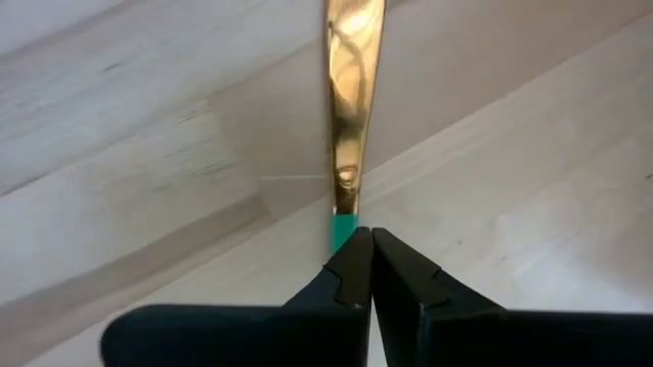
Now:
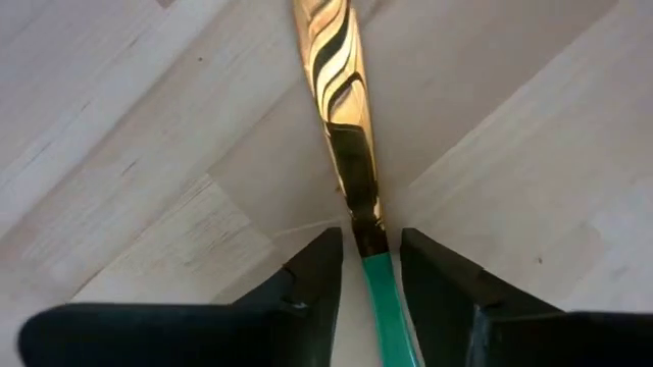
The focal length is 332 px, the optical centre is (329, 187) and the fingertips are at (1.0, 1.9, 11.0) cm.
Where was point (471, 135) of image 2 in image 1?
[445, 131]
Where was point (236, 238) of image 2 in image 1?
[220, 173]
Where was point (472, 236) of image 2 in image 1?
[418, 213]
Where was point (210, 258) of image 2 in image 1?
[186, 188]
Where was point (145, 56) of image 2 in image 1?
out of view
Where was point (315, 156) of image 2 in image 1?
[311, 118]
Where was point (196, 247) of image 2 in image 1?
[173, 173]
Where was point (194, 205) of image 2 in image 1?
[183, 129]
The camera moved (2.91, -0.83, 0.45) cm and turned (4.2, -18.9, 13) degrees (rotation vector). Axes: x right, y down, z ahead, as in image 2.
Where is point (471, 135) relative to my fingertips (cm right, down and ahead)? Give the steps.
In image 1: (445, 131)
Lens distortion: small
Corrected for the turn = (445, 131) rotated by (-4.2, 18.9, -13) degrees = (569, 105)
Parallax in x = 569 - 471 = 98 px
Pixels from centre = 569 - 329 = 240 px
Depth = (focal length * move right - pixels from centre * move ahead) / parallax = (332 * 2.91 - 240 * 0.45) / 98 = (966.12 - 108) / 98 = 858.12 / 98 = 8.8 cm
Right of the camera = (x - centre x) * depth / focal length = (471 - 329) * 8.8 / 332 = 3.8 cm
Down from the camera = (y - centre y) * depth / focal length = (135 - 187) * 8.8 / 332 = -1.4 cm
From the fingertips = (right, down, depth) - fingertips = (3.8, -1.4, 8.8) - (1.0, 1.9, 11.0) = (2.8, -3.3, -2.2) cm
Between the fingers? no
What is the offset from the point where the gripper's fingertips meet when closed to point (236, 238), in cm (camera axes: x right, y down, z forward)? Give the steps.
In image 1: (220, 173)
Lens distortion: small
Corrected for the turn = (220, 173) rotated by (-4.2, 18.9, -13) degrees = (335, 209)
Parallax in x = 335 - 236 = 99 px
Pixels from centre = 335 - 329 = 6 px
Depth = (focal length * move right - pixels from centre * move ahead) / parallax = (332 * 2.91 - 6 * 0.45) / 99 = (966.12 - 2.7) / 99 = 963.42 / 99 = 9.7 cm
Right of the camera = (x - centre x) * depth / focal length = (236 - 329) * 9.7 / 332 = -2.7 cm
Down from the camera = (y - centre y) * depth / focal length = (238 - 187) * 9.7 / 332 = 1.5 cm
From the fingertips = (right, down, depth) - fingertips = (-2.7, 1.5, 9.7) - (1.0, 1.9, 11.0) = (-3.7, -0.4, -1.3) cm
Between the fingers? maybe
